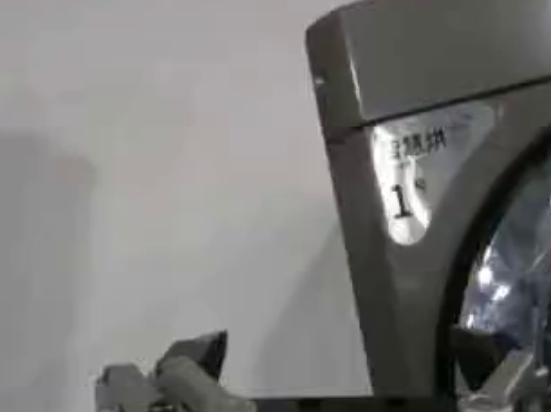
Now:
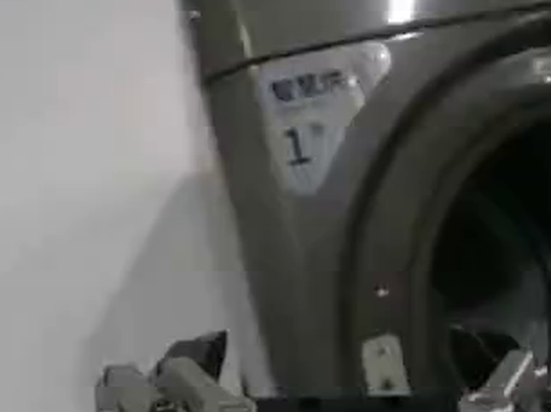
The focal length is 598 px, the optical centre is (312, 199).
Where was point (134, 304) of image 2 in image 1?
[301, 317]
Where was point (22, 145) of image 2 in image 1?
[214, 172]
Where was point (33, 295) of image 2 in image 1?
[218, 302]
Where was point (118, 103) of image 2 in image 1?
[293, 134]
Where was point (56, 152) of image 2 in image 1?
[241, 178]
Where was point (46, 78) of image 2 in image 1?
[234, 113]
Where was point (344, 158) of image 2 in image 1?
[446, 212]
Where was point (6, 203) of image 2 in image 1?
[200, 222]
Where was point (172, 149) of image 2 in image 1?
hidden
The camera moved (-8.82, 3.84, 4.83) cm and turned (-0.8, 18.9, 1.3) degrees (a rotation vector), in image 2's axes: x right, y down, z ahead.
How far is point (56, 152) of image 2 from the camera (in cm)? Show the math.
In image 1: (241, 178)
Lens distortion: small
Corrected for the turn = (241, 178) rotated by (0.8, -18.9, -1.3) degrees = (24, 171)
Disparity in x = 24 - 56 = -32 px
Pixels from centre = 24 - 312 = -288 px
Depth = (focal length * move right - pixels from centre * move ahead) / disparity = (598 * (-8.82) - (-288) * 4.83) / (-32) = (-5274.36 - (-1391.04)) / (-32) = -3883.32 / (-32) = 121.4 cm
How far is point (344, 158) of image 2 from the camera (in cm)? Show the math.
In image 1: (446, 212)
Lens distortion: small
Corrected for the turn = (446, 212) rotated by (0.8, -18.9, -1.3) degrees = (246, 203)
Disparity in x = 246 - 344 = -98 px
Pixels from centre = 246 - 312 = -66 px
Depth = (focal length * move right - pixels from centre * move ahead) / disparity = (598 * (-8.82) - (-66) * 4.83) / (-98) = (-5274.36 - (-318.78)) / (-98) = -4955.58 / (-98) = 50.6 cm
